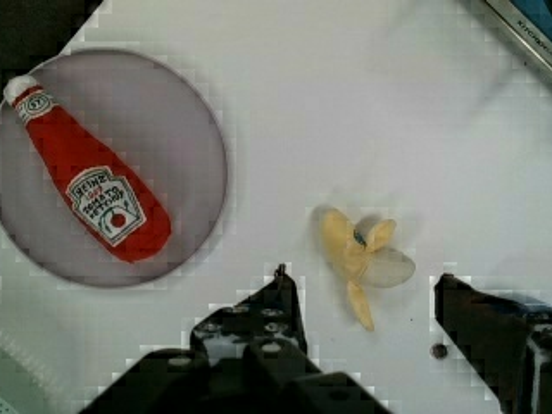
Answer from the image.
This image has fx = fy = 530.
What depth does the camera see the banana near column 361, row 254 at? A rough figure will do.
=> 554 mm
Estimate depth: the spot at pixel column 140, row 371. A rough figure will do.
=> 100 mm
Does the spot at pixel column 439, row 240 fall at a range of less than 230 mm from the camera?
=> nope
Say how far the banana near column 361, row 254 is from the spot at pixel column 266, row 28. A rough figure will do.
=> 266 mm
How far into the scene is the spot at pixel column 97, row 278, counting from the camera? A rough figure will do.
=> 559 mm
How far away does the spot at pixel column 102, row 335 sit from the point where this was shot? A rough figure will do.
=> 565 mm
Where along the depth axis is the spot at pixel column 232, row 354, counting from the camera? A rough figure will do.
=> 111 mm
Would you say the spot at pixel column 416, row 266 lies more than 1000 mm from where the camera is?
=> nope
